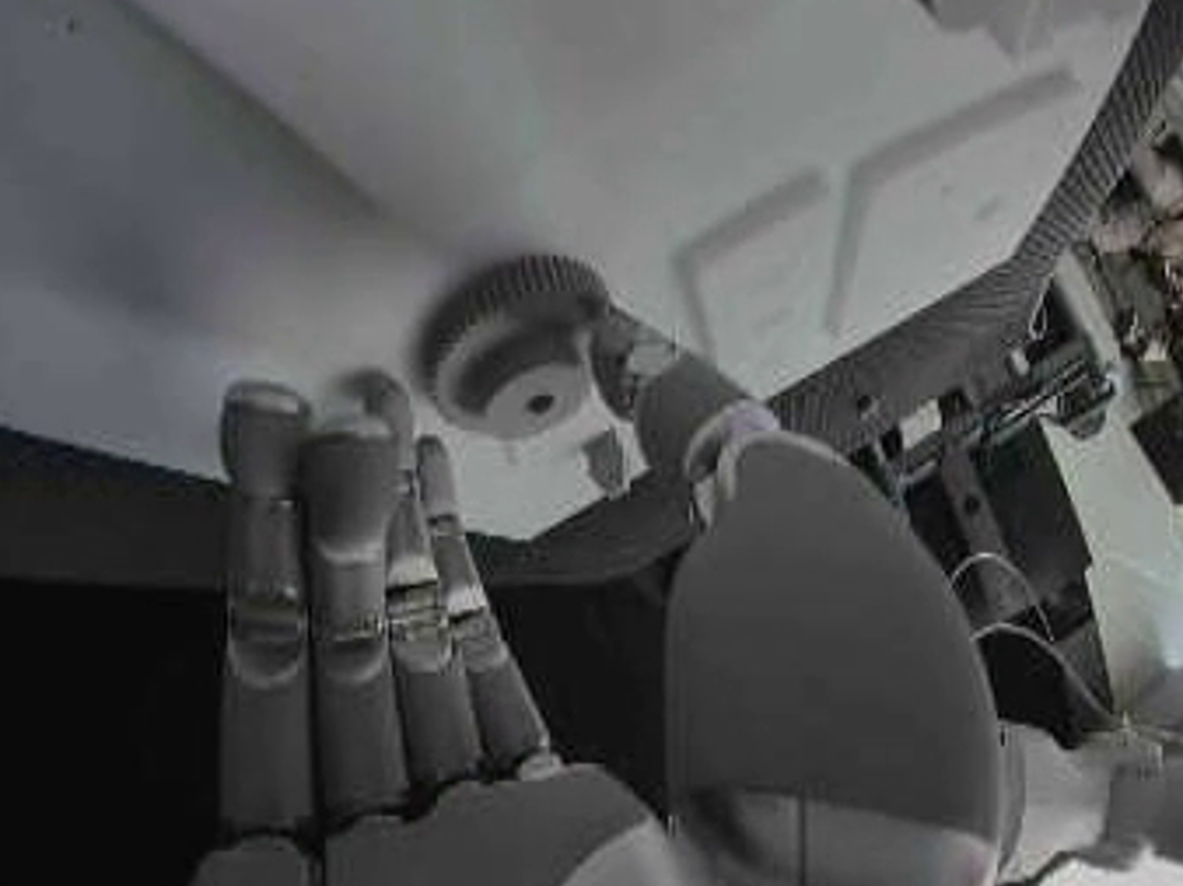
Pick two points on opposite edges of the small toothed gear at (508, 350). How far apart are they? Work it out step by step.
Actual size: about 5.1 cm
Edges: (490, 437), (529, 256)
Size in the image = sqrt((529 - 490)^2 + (437 - 256)^2) = 185 px
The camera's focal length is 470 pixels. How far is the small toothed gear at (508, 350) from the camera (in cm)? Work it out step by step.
Depth = focal length * actual size / size in the image = 470 * 5.1 / 185 = 13.0 cm
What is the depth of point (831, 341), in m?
0.230
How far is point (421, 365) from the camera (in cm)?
14.0
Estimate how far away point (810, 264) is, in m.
0.153
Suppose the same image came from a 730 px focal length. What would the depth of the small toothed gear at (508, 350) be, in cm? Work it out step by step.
Depth = focal length * actual size / size in the image = 730 * 5.1 / 185 = 20.1 cm
